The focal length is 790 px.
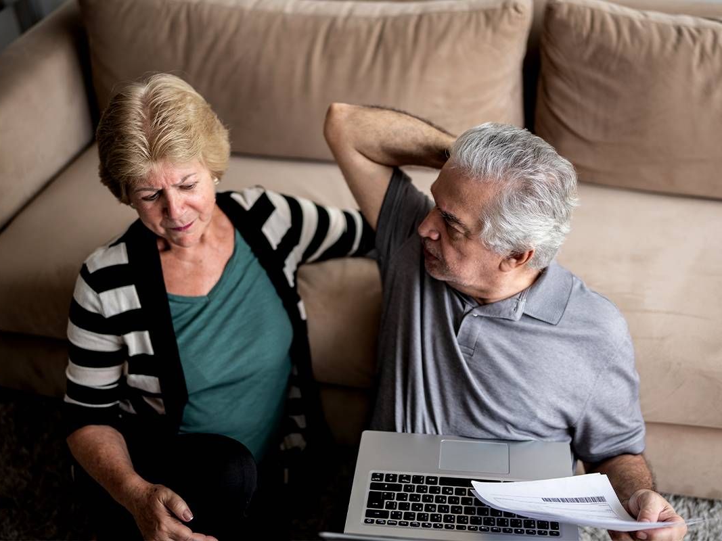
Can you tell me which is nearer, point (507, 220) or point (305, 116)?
point (507, 220)

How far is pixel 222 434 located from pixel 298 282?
361 millimetres

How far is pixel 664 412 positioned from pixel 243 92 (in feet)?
4.17

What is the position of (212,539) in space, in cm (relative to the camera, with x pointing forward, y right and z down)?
(137, -26, 46)

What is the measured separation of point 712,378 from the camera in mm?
1582

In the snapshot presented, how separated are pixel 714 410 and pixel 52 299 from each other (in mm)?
1458

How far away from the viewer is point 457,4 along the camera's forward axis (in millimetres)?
1960

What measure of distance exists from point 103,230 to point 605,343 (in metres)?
1.20

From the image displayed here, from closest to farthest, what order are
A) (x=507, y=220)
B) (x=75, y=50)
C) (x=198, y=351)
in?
(x=507, y=220) → (x=198, y=351) → (x=75, y=50)

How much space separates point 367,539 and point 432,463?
22 centimetres

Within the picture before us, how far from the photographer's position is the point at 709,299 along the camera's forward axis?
5.47 feet

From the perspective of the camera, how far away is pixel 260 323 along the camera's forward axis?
156cm

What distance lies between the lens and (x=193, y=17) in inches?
81.3

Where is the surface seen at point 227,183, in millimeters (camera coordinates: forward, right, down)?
(2052, -343, -224)

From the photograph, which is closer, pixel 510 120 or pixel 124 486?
pixel 124 486

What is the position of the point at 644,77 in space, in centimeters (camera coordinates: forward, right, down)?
(185, 67, -45)

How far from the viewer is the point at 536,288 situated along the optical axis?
1.37 meters

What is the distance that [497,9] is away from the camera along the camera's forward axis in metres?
1.91

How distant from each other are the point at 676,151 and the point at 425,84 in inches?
24.6

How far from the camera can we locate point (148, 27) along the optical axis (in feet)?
6.83

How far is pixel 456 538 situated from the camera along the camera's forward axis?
1218mm

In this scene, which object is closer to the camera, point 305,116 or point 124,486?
point 124,486

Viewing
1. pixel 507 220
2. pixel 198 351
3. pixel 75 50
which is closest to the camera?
pixel 507 220
